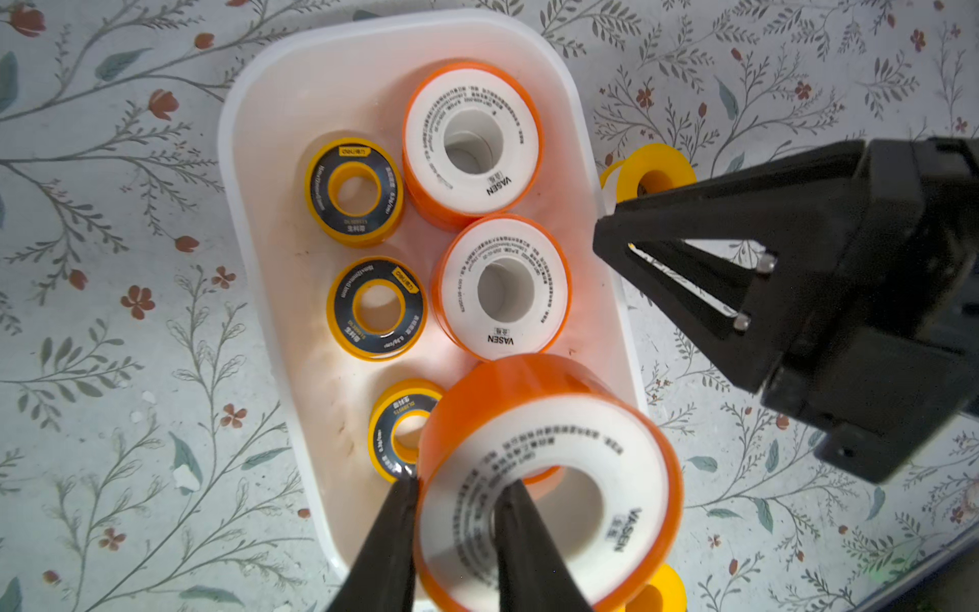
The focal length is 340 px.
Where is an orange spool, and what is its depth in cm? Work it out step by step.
Position in the image: (454, 120)
Opposite edges: (403, 167), (537, 113)
Size in pixels = sqrt((537 - 403)^2 + (167 - 113)^2) = 144 px
Physical size: about 7.5 cm
Depth = focal length * physical size / size in pixels = 340 * 7.5 / 144 = 17.7 cm
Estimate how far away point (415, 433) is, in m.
0.209
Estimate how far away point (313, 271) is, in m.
0.211
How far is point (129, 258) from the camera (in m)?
0.195
